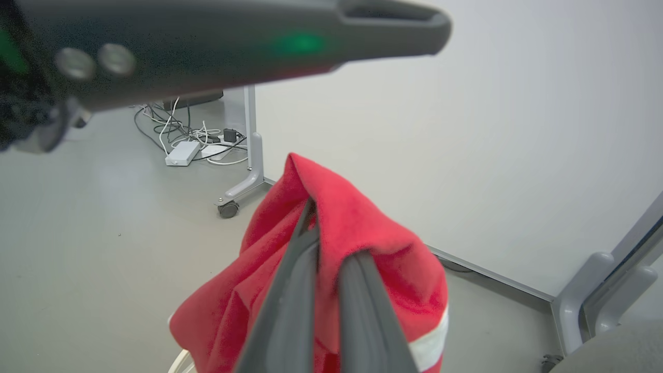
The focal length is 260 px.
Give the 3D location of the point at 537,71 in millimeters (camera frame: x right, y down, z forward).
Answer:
(380, -208, 445)

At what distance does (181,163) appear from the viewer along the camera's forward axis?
110.8 centimetres

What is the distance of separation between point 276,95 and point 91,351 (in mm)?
742

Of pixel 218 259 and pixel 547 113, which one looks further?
pixel 218 259

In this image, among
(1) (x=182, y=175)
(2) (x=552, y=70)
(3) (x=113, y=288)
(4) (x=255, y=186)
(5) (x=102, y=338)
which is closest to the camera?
(2) (x=552, y=70)

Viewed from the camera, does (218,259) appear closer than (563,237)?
No

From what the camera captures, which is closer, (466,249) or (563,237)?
(563,237)

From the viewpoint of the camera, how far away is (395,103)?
1.963ft

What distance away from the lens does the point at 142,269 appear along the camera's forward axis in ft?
2.146

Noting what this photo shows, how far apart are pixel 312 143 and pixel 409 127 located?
0.294 metres

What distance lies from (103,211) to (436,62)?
1.082m

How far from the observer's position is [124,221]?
797 mm

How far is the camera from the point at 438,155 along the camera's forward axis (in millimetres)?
596

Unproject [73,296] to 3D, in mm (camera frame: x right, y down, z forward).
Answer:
(-610, 265, 573)

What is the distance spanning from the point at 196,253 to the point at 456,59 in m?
0.801

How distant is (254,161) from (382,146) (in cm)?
47.5

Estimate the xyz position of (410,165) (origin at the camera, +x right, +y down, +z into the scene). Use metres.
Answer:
(0.206, -0.050, 0.641)

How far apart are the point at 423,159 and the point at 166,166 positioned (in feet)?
3.510

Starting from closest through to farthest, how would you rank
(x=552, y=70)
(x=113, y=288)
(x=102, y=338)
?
(x=552, y=70) < (x=102, y=338) < (x=113, y=288)

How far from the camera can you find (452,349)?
0.546 metres

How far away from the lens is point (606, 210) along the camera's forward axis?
47.2 cm

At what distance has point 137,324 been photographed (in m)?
0.534

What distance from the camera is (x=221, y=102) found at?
2.030 meters
